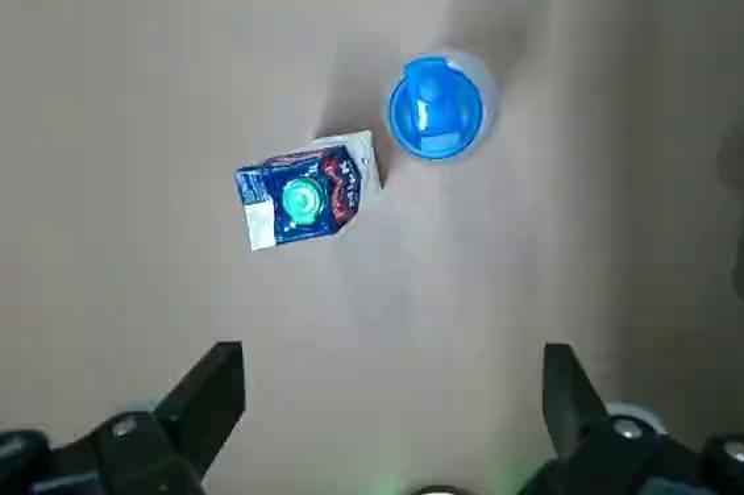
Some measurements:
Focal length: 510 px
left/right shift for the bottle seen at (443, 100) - Right by 0.7 in.
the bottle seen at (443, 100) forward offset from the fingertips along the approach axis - 7.2 in.
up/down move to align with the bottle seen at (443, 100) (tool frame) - Up by 3.3 in.
